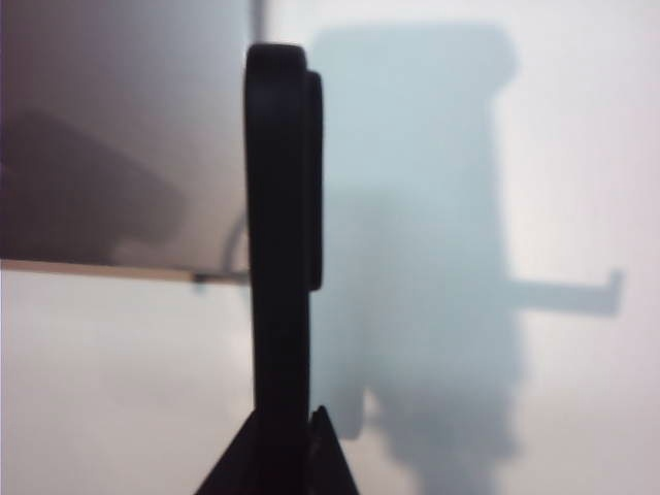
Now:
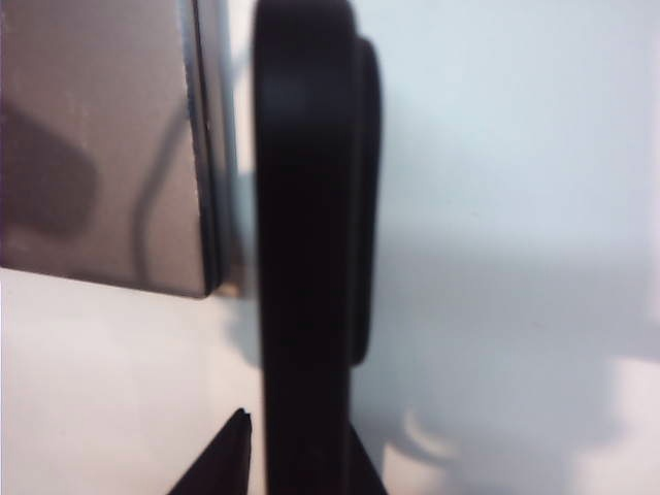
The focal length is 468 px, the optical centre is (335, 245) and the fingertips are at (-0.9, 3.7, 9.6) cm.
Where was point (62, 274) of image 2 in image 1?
[157, 269]
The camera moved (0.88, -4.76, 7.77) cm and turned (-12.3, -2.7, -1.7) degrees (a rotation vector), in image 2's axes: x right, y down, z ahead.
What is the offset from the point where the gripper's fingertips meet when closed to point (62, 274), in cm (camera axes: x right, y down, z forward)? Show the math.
Same point in image 1: (157, 269)
Lens distortion: small
Corrected for the turn = (157, 269) rotated by (12.3, 2.7, 1.7) degrees = (181, 163)
Disparity in x = 181 - 62 = 119 px
Pixels from centre = 181 - 335 = -154 px
Depth = (focal length * move right - pixels from centre * move ahead) / disparity = (468 * 0.88 - (-154) * 7.77) / 119 = (411.84 - (-1196.58)) / 119 = 1608.42 / 119 = 13.5 cm
Right of the camera = (x - centre x) * depth / focal length = (62 - 335) * 13.5 / 468 = -7.9 cm
Down from the camera = (y - centre y) * depth / focal length = (274 - 245) * 13.5 / 468 = 0.8 cm
From the fingertips = (right, down, depth) - fingertips = (-7.9, 0.8, 13.5) - (-0.9, 3.7, 9.6) = (-7.0, -2.9, 3.9) cm
Between the fingers? no
